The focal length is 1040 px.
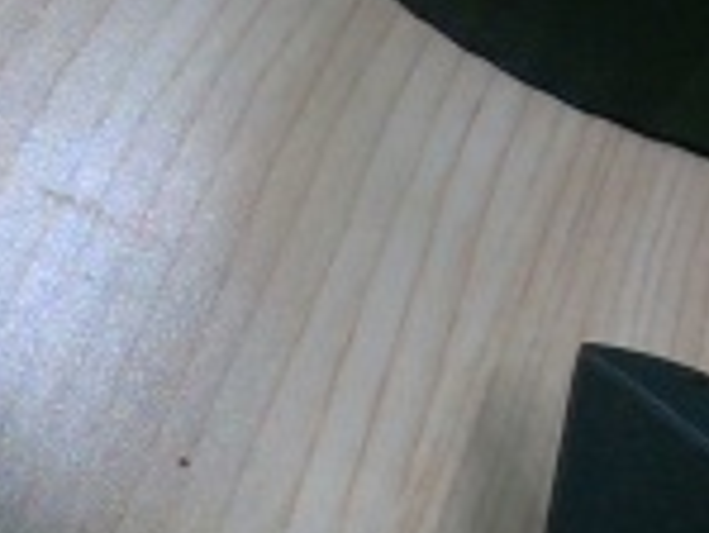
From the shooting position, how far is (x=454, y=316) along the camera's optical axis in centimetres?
12.4

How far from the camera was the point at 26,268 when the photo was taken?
0.12 metres

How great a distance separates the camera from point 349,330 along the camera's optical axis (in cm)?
12.0

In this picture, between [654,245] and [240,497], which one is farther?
[654,245]

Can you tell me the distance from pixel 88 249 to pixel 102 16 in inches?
1.52

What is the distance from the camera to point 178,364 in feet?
0.37

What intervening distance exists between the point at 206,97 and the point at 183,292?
3.0cm

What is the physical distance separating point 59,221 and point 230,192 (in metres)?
0.02

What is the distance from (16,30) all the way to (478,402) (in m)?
0.08

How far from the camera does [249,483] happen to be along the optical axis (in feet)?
0.35

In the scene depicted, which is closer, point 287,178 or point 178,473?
point 178,473

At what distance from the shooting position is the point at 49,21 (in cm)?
13.9

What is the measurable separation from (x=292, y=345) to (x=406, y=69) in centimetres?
4.6

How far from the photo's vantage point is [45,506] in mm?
101

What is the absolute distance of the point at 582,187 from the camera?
0.453 feet

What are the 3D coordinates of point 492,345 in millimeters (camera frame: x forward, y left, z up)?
(123, -15, -9)

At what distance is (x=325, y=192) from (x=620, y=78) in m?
0.04

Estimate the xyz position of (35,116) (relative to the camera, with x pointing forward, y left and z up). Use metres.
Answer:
(0.129, 0.041, 0.019)

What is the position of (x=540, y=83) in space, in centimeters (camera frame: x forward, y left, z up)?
(14.4, -2.3, 2.3)

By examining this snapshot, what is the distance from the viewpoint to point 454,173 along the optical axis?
0.446 ft

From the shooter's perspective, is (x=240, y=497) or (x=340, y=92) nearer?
(x=240, y=497)
